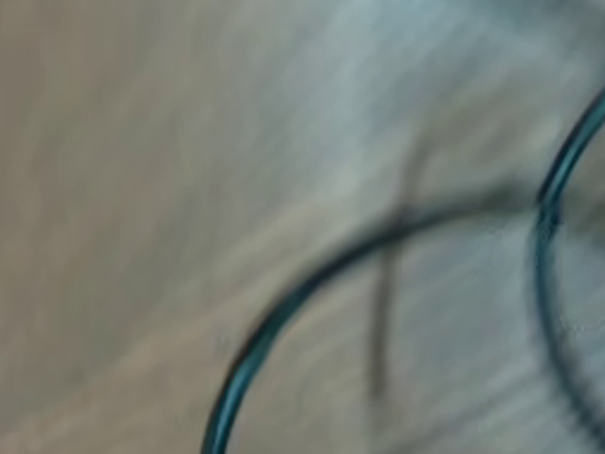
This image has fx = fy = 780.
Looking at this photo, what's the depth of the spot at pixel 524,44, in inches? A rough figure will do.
approx. 7 inches
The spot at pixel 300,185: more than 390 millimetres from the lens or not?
no
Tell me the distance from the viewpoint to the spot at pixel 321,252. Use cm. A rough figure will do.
approx. 22 centimetres
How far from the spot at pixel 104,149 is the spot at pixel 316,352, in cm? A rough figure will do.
approx. 9 centimetres
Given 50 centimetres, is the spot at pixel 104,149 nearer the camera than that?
yes
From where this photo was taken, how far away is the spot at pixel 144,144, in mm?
approx. 235 millimetres
